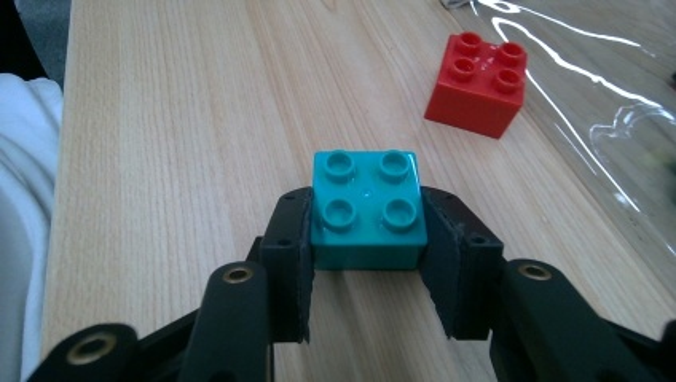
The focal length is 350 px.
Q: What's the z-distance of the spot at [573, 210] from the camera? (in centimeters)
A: 12.2 centimeters
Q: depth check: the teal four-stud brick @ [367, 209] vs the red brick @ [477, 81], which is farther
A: the red brick
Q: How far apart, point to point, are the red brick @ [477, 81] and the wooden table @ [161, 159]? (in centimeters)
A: 12.0 centimeters
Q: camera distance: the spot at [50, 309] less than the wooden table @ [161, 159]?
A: yes
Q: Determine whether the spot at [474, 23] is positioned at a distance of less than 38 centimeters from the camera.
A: yes
